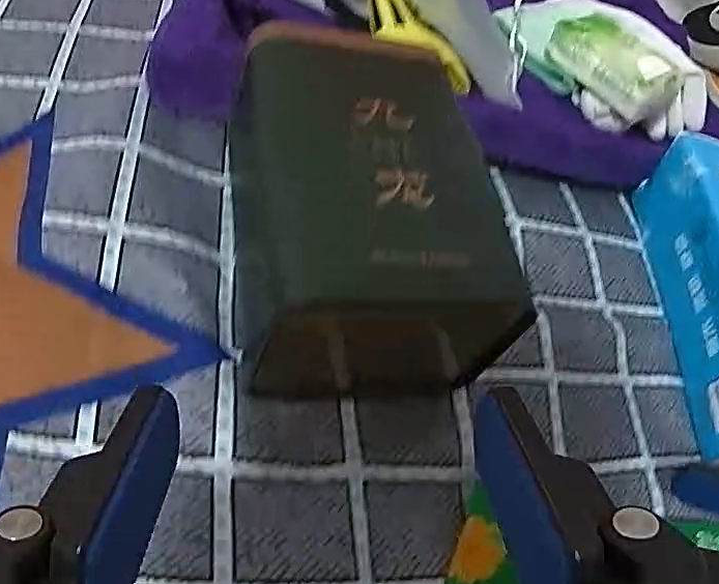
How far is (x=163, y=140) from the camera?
240 millimetres

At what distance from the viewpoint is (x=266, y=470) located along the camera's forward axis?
7.50 inches

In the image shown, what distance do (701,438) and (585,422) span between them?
6.6 cm

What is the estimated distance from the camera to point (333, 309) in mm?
160

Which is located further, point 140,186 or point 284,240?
point 140,186

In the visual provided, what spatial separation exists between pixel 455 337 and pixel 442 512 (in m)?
0.062

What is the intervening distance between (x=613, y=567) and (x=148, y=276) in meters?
0.174

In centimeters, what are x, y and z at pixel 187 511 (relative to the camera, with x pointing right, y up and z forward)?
(-5.0, -6.5, 17.5)

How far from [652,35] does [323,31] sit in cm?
24.7

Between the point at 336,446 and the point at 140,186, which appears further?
the point at 140,186

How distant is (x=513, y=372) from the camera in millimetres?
242

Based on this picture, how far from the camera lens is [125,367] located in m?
0.191

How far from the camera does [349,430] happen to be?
0.208 meters

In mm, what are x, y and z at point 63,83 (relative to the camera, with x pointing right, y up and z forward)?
(-128, 89, 243)

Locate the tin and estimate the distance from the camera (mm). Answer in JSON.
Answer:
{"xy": [369, 213], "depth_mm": 177}

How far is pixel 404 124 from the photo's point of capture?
20.4 centimetres

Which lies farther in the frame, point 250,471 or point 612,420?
point 612,420

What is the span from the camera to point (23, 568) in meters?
0.067
